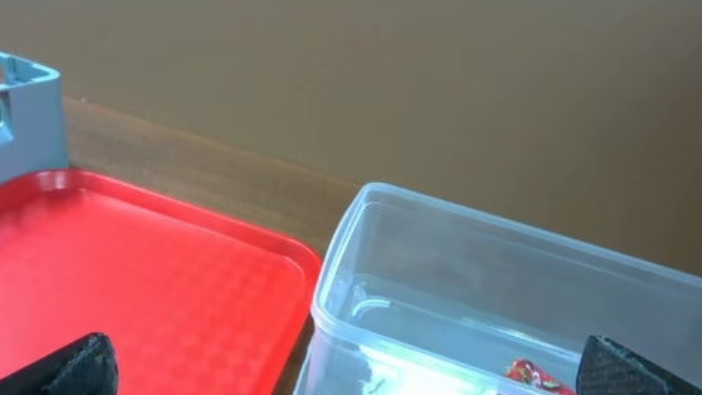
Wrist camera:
**Question:** How far the fingers are from the tub at x=500, y=288 in centimetres? Number only.
**Answer:** 32.6

